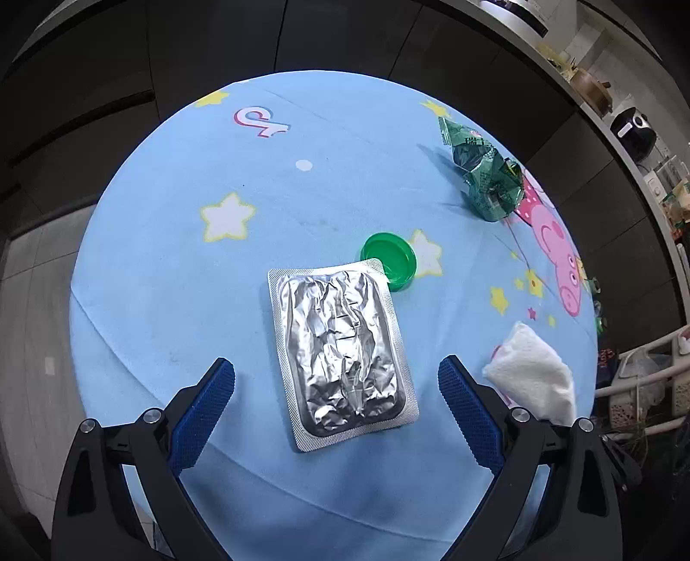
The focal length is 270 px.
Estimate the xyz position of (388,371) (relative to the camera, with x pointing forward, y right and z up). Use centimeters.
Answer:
(12.8, 2.5, -4.1)

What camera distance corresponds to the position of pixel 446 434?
0.14 metres

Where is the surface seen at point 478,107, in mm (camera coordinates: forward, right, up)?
(725, 533, 698)

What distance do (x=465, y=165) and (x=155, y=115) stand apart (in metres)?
0.79

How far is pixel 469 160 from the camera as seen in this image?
0.714 ft

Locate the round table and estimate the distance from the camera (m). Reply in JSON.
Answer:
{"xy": [173, 268], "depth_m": 0.135}

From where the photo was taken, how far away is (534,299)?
7.96 inches

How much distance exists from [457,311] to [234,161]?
0.652ft

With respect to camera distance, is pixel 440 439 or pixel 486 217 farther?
pixel 486 217

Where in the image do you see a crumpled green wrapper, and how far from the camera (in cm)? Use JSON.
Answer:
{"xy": [483, 171], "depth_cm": 18.5}

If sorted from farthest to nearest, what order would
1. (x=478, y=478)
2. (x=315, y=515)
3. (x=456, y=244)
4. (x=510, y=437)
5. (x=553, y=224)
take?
1. (x=553, y=224)
2. (x=456, y=244)
3. (x=478, y=478)
4. (x=315, y=515)
5. (x=510, y=437)

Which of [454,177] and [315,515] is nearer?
[315,515]

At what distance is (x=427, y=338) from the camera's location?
0.523 ft

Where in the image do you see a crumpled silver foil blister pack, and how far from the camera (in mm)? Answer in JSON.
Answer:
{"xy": [343, 352], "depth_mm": 128}

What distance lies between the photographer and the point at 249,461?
4.26 inches

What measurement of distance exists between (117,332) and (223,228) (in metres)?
0.09

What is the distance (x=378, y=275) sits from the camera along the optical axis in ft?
0.47

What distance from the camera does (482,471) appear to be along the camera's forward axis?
132 millimetres

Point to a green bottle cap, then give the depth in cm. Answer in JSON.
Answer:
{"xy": [390, 260], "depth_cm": 16.8}

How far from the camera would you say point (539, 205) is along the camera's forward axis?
0.894 ft

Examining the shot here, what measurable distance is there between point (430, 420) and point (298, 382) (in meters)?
0.08
